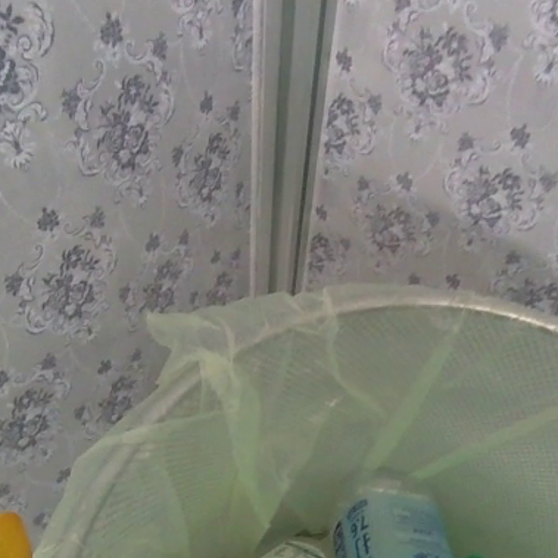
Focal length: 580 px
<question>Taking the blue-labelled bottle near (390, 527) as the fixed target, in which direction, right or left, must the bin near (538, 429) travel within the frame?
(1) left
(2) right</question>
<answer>(1) left</answer>
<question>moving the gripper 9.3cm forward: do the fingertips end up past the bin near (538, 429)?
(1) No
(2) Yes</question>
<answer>(1) No</answer>
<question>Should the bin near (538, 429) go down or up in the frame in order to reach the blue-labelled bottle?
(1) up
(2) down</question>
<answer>(2) down</answer>
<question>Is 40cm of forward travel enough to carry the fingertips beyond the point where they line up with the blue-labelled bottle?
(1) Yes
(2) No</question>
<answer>(1) Yes</answer>
